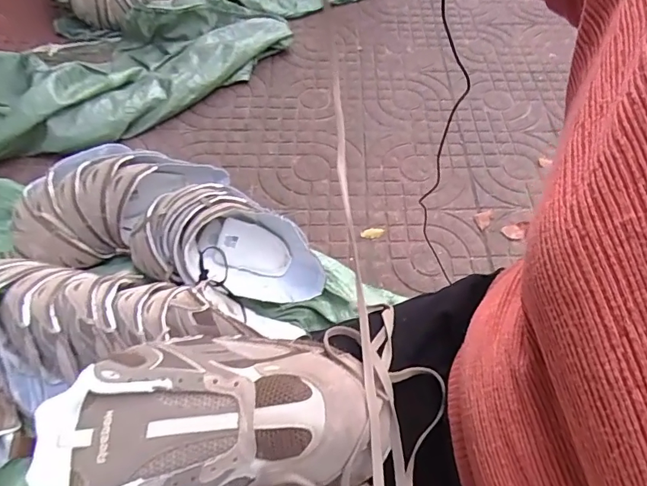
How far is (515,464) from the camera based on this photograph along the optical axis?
0.26 metres

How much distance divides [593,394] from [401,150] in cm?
93.4

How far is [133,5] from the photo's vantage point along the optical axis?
117.3 cm

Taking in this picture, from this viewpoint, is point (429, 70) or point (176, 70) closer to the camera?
point (176, 70)

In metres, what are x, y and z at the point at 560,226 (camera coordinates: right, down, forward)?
(0.125, -0.008, 0.223)

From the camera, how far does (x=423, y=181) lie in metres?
1.02

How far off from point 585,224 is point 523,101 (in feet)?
3.62

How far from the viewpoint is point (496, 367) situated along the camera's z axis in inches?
11.37

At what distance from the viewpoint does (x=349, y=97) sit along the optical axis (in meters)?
1.20

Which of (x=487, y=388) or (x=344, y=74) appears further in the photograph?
(x=344, y=74)

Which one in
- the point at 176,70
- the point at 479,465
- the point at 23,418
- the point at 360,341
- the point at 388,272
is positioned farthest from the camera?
the point at 176,70

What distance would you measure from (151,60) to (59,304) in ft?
2.51

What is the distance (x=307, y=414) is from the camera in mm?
344

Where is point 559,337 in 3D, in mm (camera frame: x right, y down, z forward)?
(120, 48, 217)

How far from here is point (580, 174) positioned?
222 mm

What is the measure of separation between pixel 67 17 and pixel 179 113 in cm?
39.8

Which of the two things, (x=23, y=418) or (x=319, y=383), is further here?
(x=23, y=418)

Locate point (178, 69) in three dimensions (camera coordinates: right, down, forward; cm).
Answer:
(-34.5, -42.3, 112.7)

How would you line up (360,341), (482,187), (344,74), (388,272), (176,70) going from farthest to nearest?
1. (344,74)
2. (176,70)
3. (482,187)
4. (388,272)
5. (360,341)

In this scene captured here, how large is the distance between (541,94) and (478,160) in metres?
0.34

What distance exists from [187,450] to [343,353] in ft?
0.46

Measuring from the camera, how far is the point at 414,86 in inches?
47.80

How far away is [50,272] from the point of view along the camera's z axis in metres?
0.76
